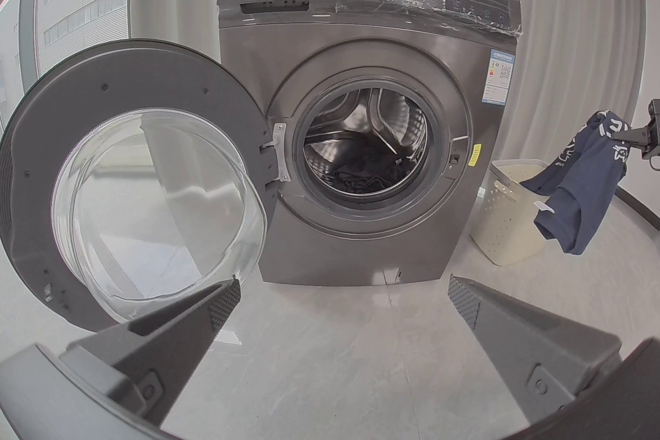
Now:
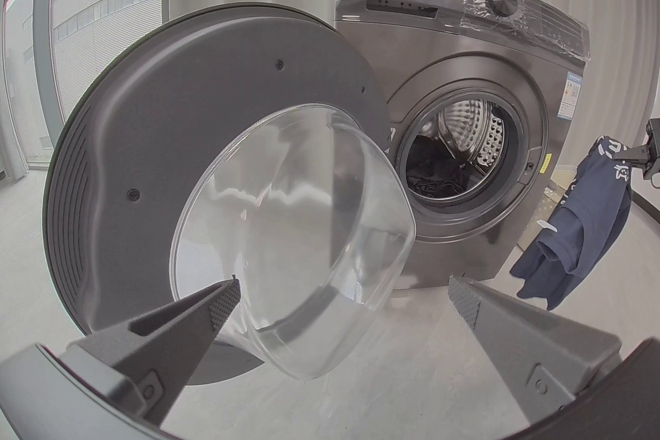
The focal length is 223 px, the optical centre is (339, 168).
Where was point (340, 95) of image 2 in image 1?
[175, 99]
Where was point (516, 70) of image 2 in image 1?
[417, 53]
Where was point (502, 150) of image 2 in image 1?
[426, 142]
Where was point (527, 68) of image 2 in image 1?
[429, 49]
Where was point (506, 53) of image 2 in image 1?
[399, 35]
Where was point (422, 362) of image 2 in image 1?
[345, 361]
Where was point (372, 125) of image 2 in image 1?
[232, 121]
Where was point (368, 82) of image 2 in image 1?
[214, 83]
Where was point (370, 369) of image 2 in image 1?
[289, 362]
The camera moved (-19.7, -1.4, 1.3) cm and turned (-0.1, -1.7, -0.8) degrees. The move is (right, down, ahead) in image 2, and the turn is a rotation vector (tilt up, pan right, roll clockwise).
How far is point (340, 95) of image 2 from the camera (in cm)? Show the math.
Same point in image 1: (175, 99)
Lens distortion: too large to triangulate
Depth ≈ 22.7 cm
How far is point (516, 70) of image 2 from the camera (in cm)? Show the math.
Same point in image 1: (417, 53)
Lens distortion: too large to triangulate
Depth ≈ 34.9 cm
